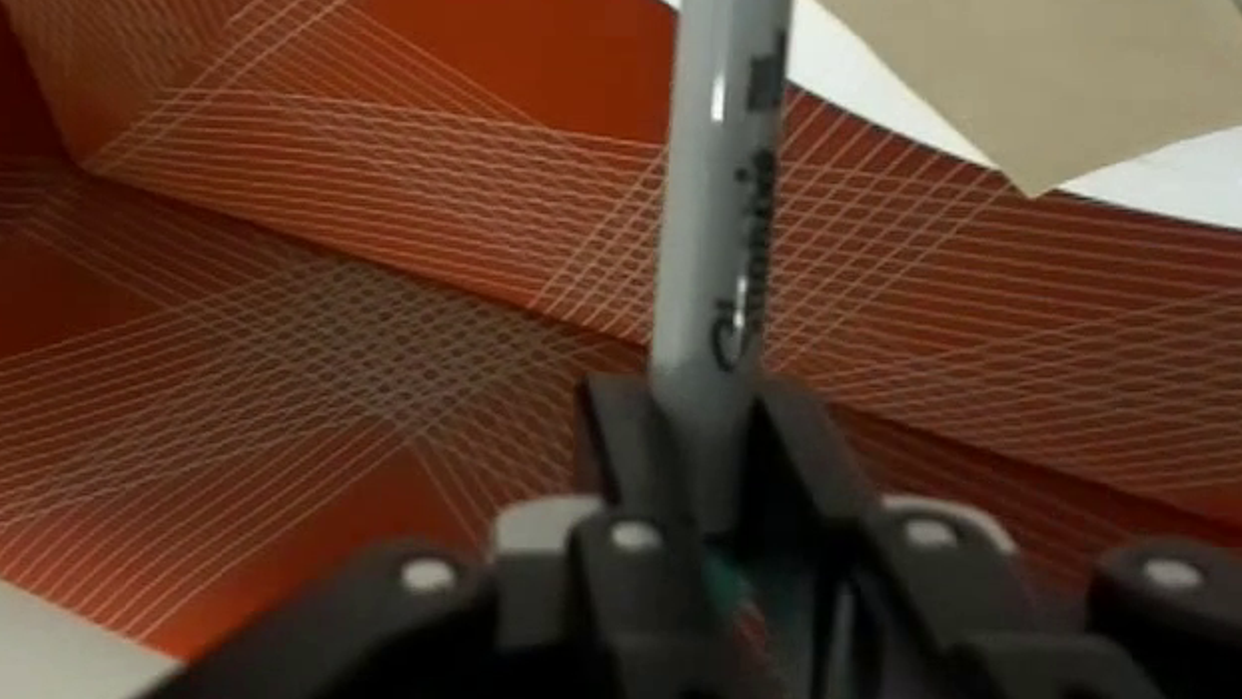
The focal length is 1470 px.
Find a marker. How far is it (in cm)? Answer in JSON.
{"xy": [733, 48], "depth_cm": 14.7}
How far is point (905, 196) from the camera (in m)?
0.87
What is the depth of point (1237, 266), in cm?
78.9
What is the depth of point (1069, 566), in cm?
92.9
